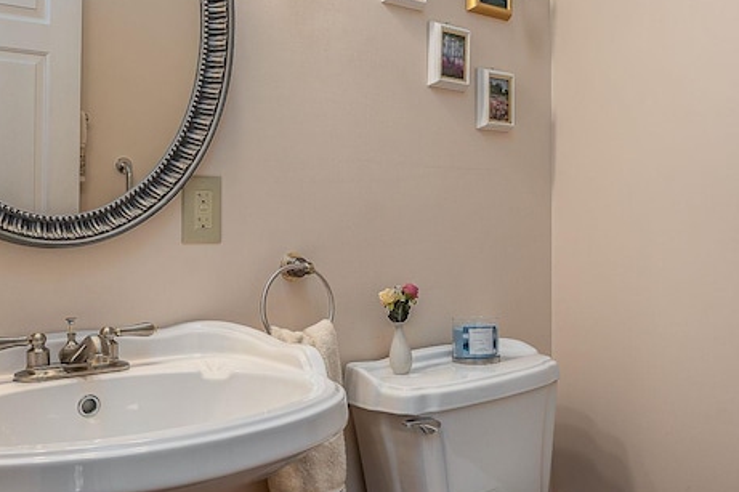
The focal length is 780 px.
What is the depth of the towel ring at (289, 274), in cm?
153.1
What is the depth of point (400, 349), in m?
1.59
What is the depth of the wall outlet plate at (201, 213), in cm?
141.8
